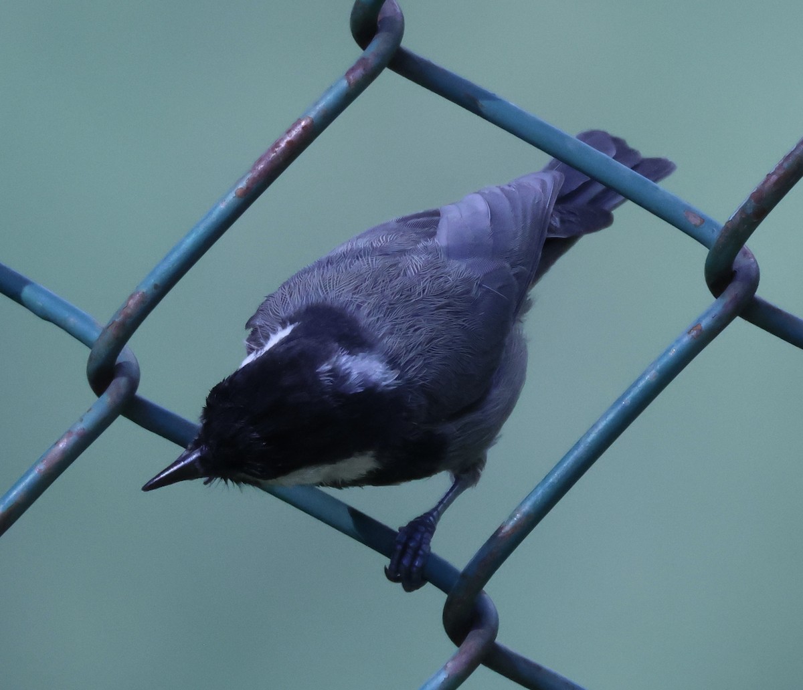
> For the bird at (399, 346) and the spot at pixel (166, 275), how much farther from the camera is the first?
4.4 centimetres
> How far away does the spot at pixel (505, 251) sit from the point where this was shot?
20.2 centimetres
> Calculate the distance from the bird at (399, 346) to the spot at pixel (755, 313).
5.6 centimetres
> Distance of the spot at pixel (385, 38) relative to the spot at pixel (505, 251)?
6.1 centimetres
> Camera-to-spot at pixel (755, 313) range?
14.1 centimetres
